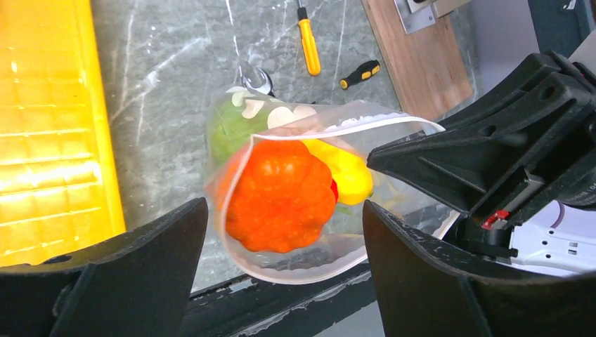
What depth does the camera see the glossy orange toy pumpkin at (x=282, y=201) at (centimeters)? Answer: about 19.3 centimeters
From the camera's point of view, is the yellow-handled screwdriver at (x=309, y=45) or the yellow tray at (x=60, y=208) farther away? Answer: the yellow-handled screwdriver
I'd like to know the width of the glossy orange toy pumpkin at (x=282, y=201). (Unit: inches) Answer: about 2.6 inches
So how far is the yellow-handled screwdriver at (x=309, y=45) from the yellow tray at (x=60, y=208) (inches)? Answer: about 14.7 inches
